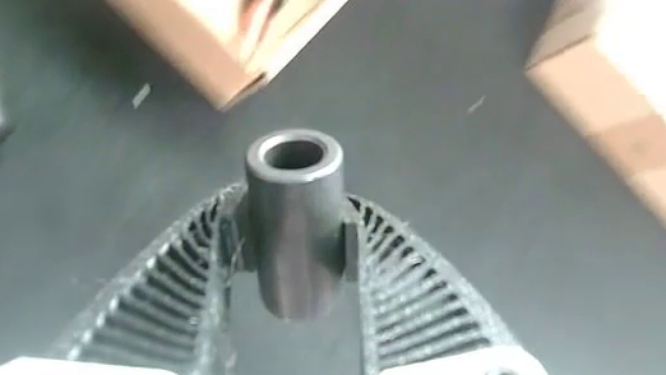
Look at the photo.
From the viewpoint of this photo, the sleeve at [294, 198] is 10.8 cm away.
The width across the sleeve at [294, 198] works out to 2.2 cm.
